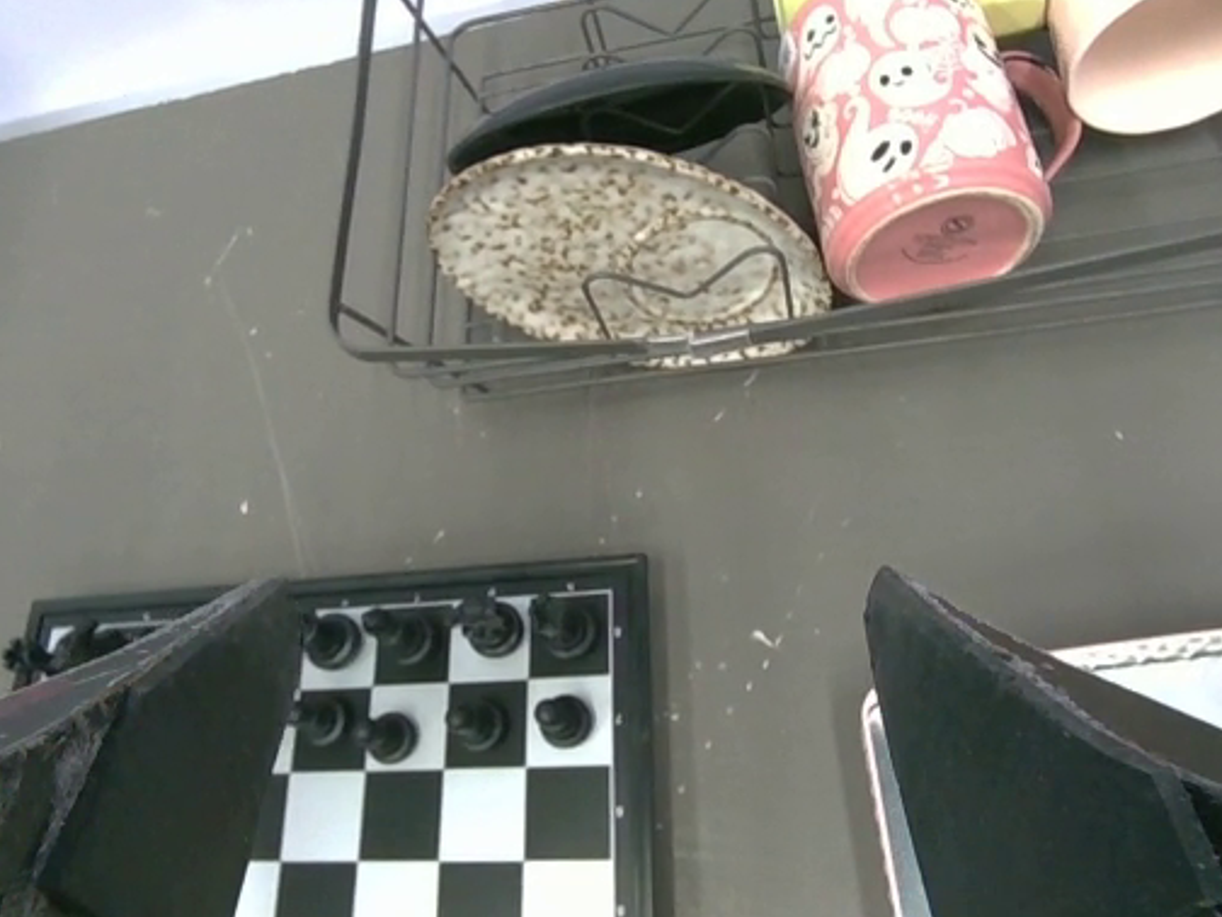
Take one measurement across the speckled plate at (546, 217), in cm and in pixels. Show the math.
Real size: about 15.4 cm
Opposite edges: (430, 242), (811, 242)
Size in pixels = 811 - 430 = 381 px
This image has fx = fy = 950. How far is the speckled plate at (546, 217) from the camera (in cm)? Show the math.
Depth = focal length * real size / size in pixels = 950 * 15.4 / 381 = 38.4 cm
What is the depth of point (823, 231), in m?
0.38
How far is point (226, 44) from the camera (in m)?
0.61
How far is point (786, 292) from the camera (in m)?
0.39
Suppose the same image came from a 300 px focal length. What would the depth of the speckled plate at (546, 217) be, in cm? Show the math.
Depth = focal length * real size / size in pixels = 300 * 15.4 / 381 = 12.1 cm
